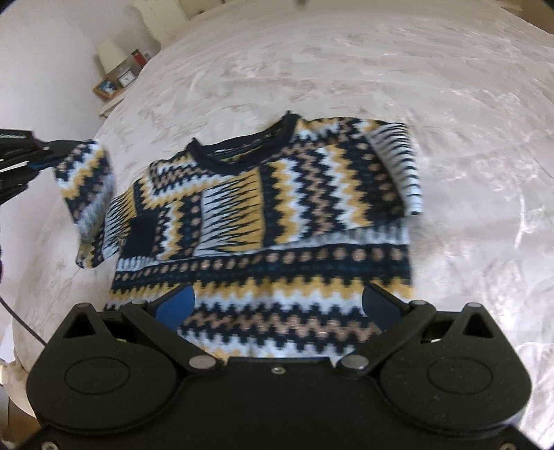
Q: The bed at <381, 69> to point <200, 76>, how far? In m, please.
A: 0.494
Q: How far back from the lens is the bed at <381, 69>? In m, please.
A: 0.345
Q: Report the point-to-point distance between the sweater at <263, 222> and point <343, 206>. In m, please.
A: 0.085
